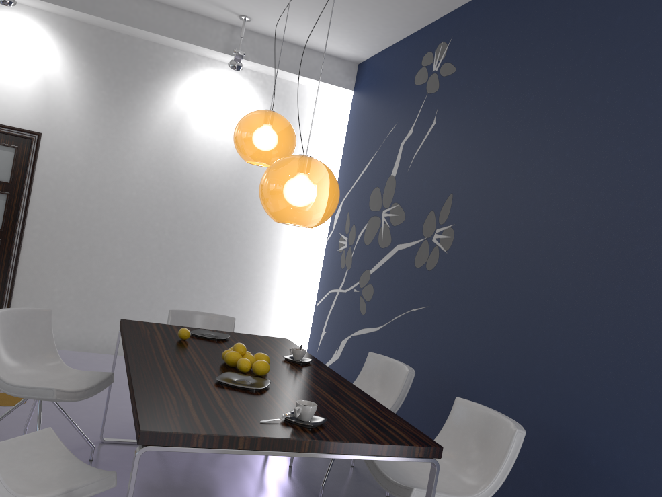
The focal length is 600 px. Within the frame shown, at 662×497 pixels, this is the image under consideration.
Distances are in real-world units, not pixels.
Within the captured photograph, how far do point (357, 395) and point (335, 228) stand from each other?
141 inches

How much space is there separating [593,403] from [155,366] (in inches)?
81.6

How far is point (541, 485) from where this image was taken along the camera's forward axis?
3069 millimetres

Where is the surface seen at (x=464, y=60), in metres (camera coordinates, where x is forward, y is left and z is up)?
(4.48, -1.00, 1.41)

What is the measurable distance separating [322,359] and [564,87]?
3.64 meters

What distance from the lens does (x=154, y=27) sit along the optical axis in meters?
5.75

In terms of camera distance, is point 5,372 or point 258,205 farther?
point 258,205

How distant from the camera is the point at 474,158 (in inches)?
163

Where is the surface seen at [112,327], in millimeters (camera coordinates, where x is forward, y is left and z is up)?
(6063, 2224, -807)

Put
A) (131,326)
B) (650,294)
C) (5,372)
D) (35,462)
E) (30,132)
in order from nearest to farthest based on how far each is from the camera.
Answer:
1. (35,462)
2. (650,294)
3. (5,372)
4. (131,326)
5. (30,132)

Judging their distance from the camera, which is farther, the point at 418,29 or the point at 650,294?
the point at 418,29

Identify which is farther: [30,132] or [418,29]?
[30,132]

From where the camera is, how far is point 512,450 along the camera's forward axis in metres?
2.68

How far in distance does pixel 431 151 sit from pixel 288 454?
318 centimetres

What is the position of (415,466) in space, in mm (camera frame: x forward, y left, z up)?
(2958, -421, -1082)

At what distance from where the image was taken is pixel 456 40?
4.63 meters

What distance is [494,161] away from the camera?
3914 millimetres

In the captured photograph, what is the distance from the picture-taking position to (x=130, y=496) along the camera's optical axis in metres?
1.87

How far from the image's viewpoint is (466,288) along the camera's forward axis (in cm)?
397

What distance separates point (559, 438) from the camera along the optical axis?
3.01 m

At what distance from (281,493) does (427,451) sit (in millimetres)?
1535

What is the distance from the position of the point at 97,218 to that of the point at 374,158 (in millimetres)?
2814

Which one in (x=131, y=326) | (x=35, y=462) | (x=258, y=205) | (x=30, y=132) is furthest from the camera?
(x=258, y=205)
